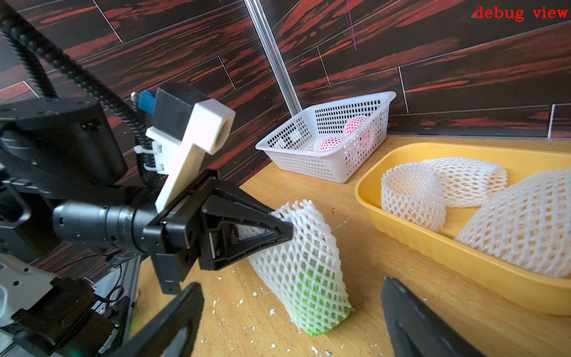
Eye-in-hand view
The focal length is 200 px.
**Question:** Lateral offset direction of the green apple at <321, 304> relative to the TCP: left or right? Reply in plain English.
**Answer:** Should be right.

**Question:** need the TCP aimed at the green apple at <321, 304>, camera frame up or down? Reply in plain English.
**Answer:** Nudge it down.

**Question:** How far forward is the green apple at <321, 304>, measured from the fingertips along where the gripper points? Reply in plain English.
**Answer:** Approximately 6.6 centimeters.

